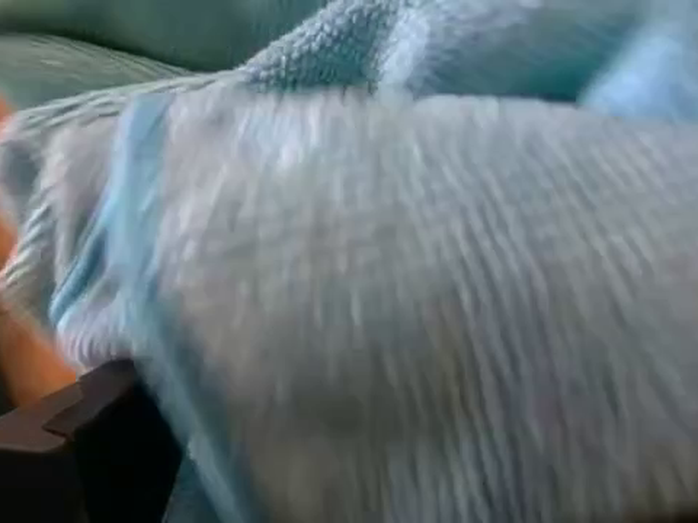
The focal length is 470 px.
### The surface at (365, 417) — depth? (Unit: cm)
About 6.4 cm from the camera.

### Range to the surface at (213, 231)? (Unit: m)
Roughly 0.073 m from the viewpoint.

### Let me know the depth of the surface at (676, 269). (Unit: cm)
Looks like 6.5 cm.

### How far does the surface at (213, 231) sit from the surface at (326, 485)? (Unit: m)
They're about 0.041 m apart.

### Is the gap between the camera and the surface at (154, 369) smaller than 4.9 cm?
no

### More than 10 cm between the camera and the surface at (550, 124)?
no

